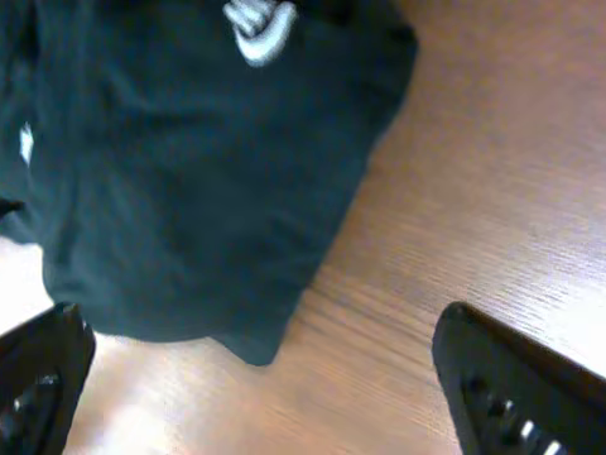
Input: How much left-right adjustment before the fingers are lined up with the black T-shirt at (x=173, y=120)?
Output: left by 3.8 centimetres
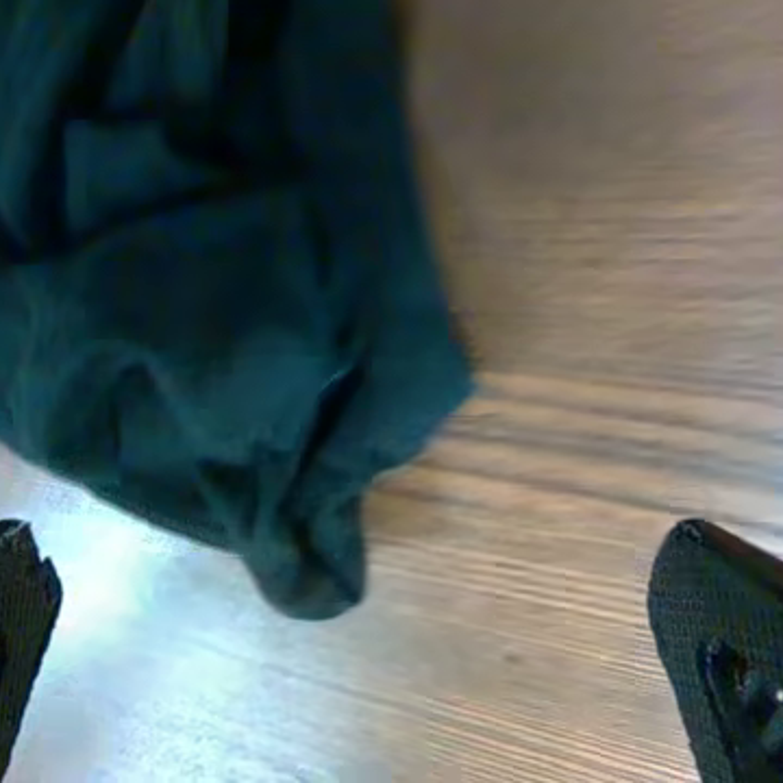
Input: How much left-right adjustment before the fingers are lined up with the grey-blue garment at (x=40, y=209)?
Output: left by 9.1 centimetres
